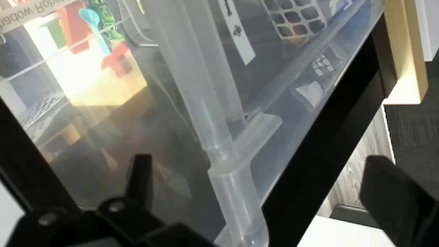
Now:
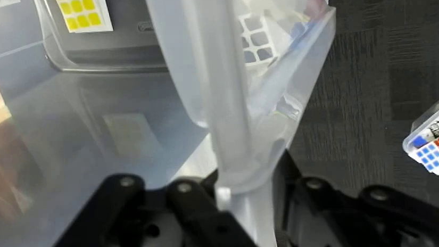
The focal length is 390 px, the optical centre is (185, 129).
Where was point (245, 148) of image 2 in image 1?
moved
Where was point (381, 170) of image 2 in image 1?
out of view
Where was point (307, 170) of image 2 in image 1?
out of view
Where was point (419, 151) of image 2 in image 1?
out of view
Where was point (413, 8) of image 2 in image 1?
out of view
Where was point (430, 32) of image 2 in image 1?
out of view
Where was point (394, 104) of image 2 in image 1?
out of view
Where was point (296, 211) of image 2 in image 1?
on the gripper
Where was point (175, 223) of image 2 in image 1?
on the gripper
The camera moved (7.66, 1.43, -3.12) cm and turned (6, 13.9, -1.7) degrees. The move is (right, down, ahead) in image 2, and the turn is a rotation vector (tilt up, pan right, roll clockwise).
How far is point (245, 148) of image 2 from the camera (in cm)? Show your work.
Match in image 1: it moved, so can't triangulate
Estimated depth ≈ 14.0 cm
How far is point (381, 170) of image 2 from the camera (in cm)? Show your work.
Match in image 1: out of view, so can't triangulate
Estimated depth ≈ 142.3 cm
